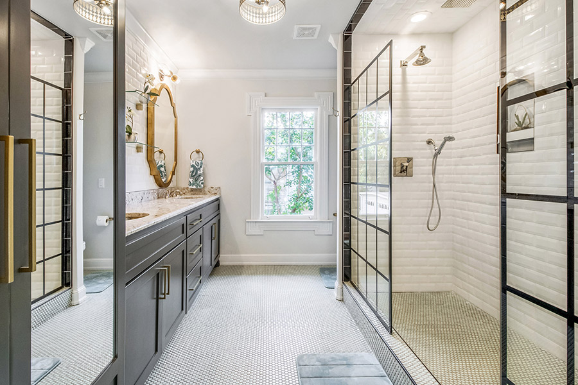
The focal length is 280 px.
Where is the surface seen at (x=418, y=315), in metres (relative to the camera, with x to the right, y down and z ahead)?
(0.98, 0.93, 2.13)

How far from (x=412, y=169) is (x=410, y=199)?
274mm

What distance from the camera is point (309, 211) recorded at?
12.4 feet

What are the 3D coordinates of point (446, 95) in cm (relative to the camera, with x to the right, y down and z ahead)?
(141, -87, 252)

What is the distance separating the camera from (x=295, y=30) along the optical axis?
8.50 ft

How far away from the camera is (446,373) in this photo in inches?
58.1

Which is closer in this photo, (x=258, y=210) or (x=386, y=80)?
(x=386, y=80)

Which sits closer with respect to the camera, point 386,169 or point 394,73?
point 386,169

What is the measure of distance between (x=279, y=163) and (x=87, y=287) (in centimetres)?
288

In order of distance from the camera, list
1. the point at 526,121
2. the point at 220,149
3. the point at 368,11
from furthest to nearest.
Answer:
1. the point at 220,149
2. the point at 368,11
3. the point at 526,121

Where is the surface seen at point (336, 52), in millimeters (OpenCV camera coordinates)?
(520, -1545, 3094)

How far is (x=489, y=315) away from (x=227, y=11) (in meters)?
3.15

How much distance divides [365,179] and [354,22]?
136 cm

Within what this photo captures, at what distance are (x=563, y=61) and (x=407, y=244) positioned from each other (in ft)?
6.38

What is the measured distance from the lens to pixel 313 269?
138 inches

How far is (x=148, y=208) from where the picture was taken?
2111 mm

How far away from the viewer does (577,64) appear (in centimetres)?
82

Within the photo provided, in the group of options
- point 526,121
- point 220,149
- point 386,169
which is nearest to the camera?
point 526,121

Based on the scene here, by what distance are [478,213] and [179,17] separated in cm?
297

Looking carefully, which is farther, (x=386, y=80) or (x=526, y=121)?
(x=386, y=80)

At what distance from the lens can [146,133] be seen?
9.18 feet

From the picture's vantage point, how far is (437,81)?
8.25ft

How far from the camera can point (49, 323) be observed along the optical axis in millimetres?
796
